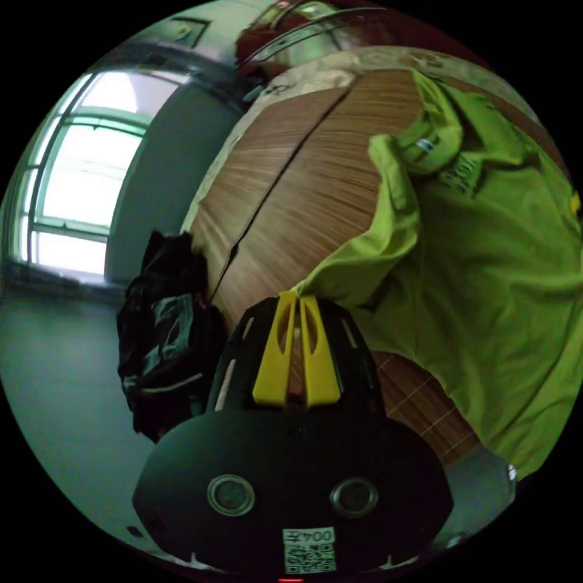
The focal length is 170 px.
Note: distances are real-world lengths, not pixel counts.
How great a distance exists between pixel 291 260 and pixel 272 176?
38.8 centimetres

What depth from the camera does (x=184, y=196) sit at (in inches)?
68.37

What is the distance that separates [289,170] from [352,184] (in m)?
0.272

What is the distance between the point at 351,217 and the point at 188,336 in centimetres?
64.4

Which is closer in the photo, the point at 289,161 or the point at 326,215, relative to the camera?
the point at 326,215

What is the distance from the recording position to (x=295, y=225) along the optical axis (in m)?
0.474

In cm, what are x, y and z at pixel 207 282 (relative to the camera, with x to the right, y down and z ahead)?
(-43.0, -7.0, 77.8)

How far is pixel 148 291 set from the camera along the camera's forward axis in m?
0.674

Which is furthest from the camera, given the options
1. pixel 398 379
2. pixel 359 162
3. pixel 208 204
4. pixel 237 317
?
pixel 208 204

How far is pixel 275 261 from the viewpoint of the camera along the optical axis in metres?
0.508

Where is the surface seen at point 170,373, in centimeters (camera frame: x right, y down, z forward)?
(-49.2, 30.5, 52.8)

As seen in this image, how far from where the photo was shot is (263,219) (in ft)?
1.853

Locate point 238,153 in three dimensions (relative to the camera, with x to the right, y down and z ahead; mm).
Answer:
(-361, -924, 832)

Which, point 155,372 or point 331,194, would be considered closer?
point 331,194

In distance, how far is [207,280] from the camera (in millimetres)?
783

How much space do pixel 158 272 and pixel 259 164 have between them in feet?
2.493

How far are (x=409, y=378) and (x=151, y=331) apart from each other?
923 mm

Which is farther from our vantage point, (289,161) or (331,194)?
(289,161)

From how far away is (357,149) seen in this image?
1.172 ft

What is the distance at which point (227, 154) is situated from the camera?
96.0 cm

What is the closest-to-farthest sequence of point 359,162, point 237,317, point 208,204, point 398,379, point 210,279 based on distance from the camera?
point 398,379 < point 359,162 < point 237,317 < point 210,279 < point 208,204

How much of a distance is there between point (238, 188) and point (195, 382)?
35.08 inches

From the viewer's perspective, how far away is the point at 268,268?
522 millimetres
